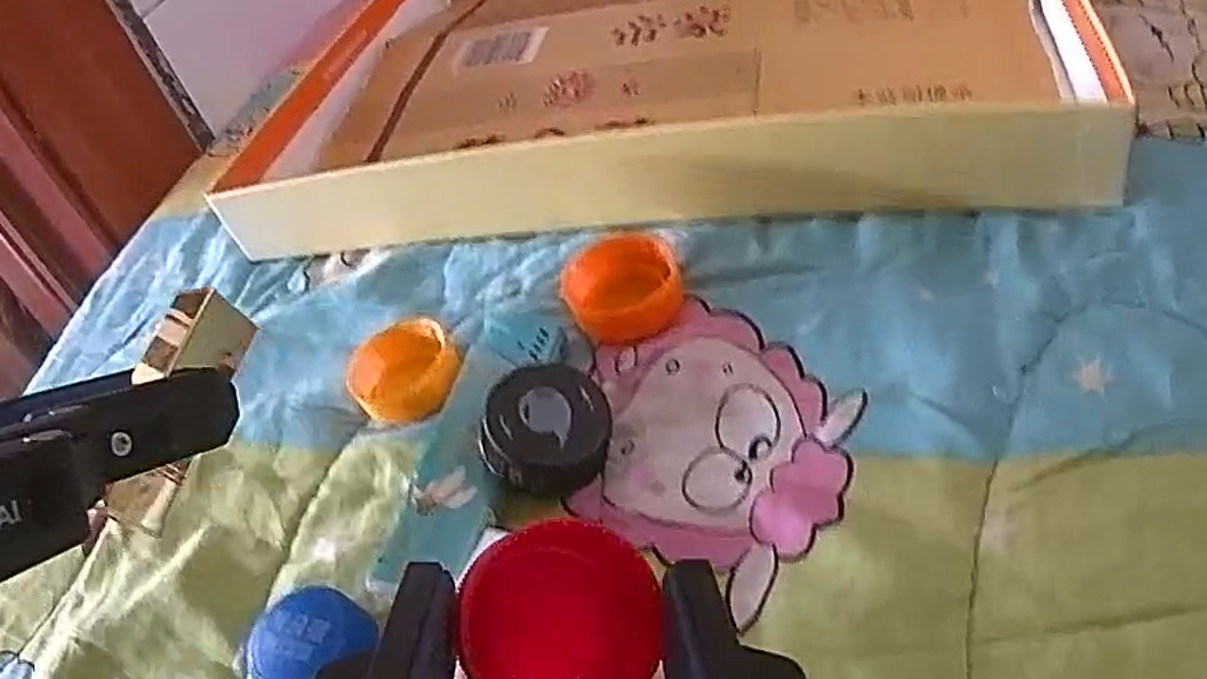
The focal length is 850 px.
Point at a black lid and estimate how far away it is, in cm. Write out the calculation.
Location: (545, 428)
Endpoints: (480, 432), (610, 432)
Span in the image = 610 - 480 = 130 px
Physical span ~ 2.9 cm
Depth = focal length * physical span / span in the image = 850 * 2.9 / 130 = 19.0 cm
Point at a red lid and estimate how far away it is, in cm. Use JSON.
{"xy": [562, 621], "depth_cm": 11.6}
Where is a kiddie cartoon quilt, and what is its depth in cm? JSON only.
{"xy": [1193, 508], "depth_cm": 13.4}
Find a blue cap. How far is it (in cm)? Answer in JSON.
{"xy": [311, 632], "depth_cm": 17.1}
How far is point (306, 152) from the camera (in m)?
0.333
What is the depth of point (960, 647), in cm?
13.7
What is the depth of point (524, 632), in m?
0.116
